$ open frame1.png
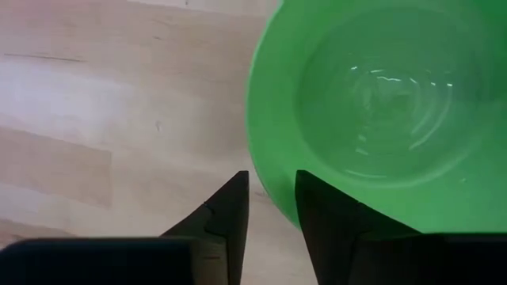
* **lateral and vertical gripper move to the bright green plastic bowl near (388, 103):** right 5.5 centimetres, then up 3.0 centimetres
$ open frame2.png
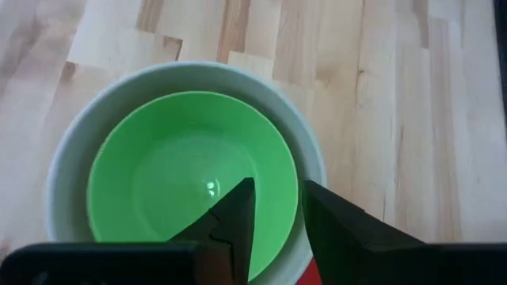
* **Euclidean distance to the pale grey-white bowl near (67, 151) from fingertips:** 10.9 centimetres
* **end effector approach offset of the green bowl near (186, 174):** 7.3 centimetres
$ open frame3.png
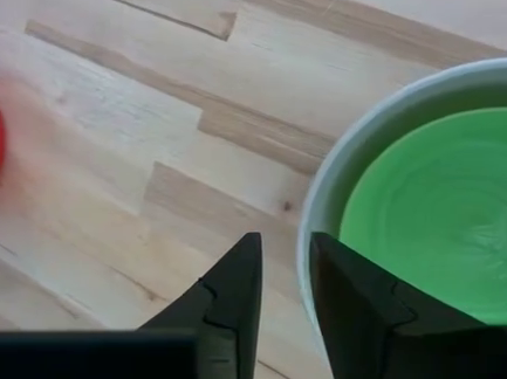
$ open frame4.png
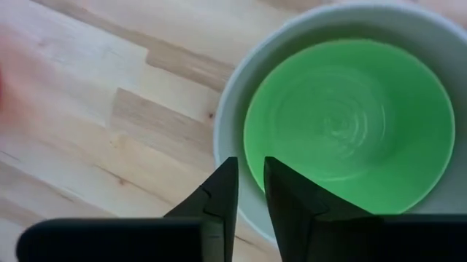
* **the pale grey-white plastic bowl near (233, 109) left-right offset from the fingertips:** left 1.0 centimetres
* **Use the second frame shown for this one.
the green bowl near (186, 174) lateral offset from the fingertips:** left 6.1 centimetres
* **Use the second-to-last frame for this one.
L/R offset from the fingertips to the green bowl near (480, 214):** right 10.2 centimetres
